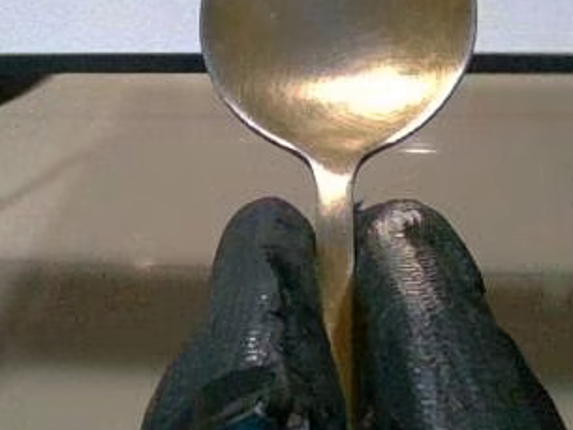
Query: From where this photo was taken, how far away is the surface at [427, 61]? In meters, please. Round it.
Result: 0.12 meters
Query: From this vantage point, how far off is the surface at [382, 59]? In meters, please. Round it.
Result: 0.12 meters
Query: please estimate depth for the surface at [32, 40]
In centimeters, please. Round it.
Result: 50 centimeters
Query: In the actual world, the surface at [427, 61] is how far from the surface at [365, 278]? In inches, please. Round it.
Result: 2 inches
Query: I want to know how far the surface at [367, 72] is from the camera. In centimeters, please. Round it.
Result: 12 centimeters
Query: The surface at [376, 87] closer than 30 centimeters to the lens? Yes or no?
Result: yes
